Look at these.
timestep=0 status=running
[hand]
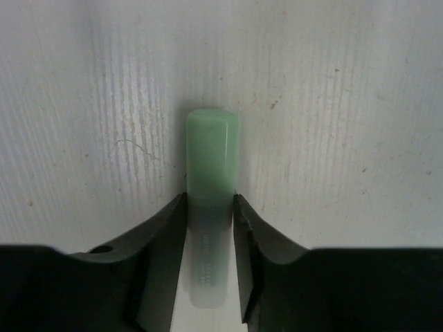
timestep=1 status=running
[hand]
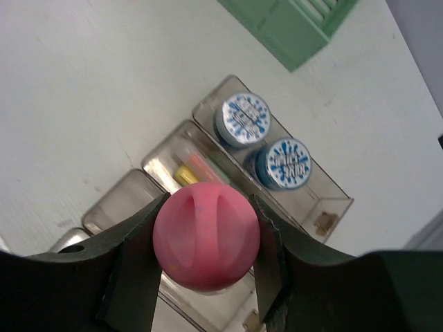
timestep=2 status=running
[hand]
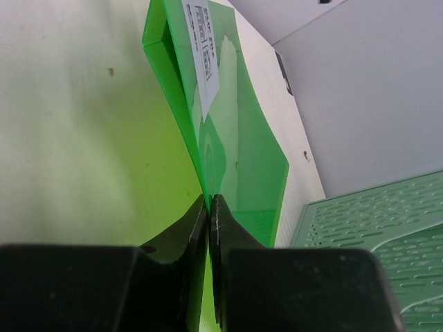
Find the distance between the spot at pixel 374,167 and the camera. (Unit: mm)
535 mm
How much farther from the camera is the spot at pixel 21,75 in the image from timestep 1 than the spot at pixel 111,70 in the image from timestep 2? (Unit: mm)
120 mm
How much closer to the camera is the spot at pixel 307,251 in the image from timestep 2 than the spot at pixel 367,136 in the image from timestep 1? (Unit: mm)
418 mm
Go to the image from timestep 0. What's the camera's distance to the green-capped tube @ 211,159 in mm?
126 mm
